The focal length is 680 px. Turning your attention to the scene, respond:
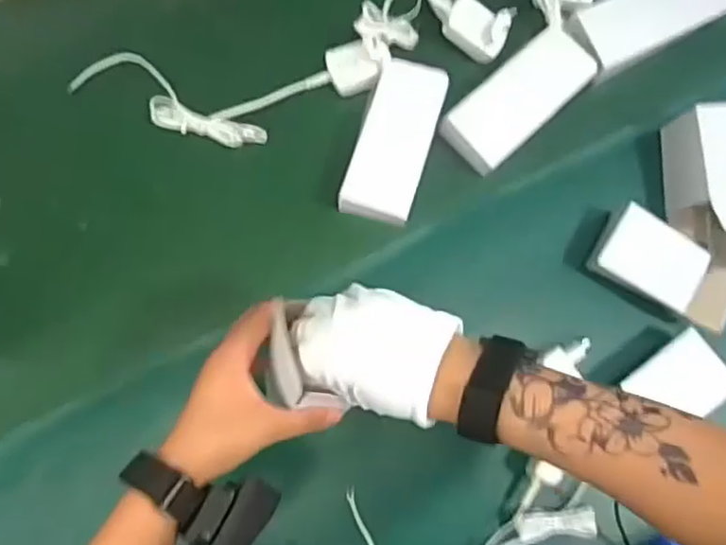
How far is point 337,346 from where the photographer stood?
39.6 cm

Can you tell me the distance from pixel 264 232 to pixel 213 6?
29.5 cm

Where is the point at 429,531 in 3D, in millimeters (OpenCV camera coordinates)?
(60, 232, 606)

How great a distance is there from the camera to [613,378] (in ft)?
1.91

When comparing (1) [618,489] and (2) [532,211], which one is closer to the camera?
(1) [618,489]

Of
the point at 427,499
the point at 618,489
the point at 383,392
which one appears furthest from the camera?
the point at 427,499

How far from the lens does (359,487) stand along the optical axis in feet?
2.00

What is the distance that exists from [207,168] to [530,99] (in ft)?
1.03

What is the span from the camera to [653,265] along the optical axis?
60.3 centimetres

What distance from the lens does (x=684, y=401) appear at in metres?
0.57

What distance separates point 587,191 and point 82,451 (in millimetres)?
536

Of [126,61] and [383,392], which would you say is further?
[126,61]

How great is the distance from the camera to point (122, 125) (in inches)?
26.08

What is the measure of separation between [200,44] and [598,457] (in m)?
0.63

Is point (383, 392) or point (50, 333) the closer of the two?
point (383, 392)

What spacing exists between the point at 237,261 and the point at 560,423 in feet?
1.26

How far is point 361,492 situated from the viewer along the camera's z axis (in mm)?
610

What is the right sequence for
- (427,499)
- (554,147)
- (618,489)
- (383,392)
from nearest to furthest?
1. (618,489)
2. (383,392)
3. (427,499)
4. (554,147)

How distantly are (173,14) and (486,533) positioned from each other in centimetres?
62.3

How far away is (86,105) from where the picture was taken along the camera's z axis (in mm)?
666

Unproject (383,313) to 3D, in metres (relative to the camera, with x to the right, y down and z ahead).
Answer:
(0.012, 0.025, 0.404)

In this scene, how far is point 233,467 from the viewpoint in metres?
0.44

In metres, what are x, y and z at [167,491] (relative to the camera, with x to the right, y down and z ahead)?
(-0.116, 0.131, 0.408)
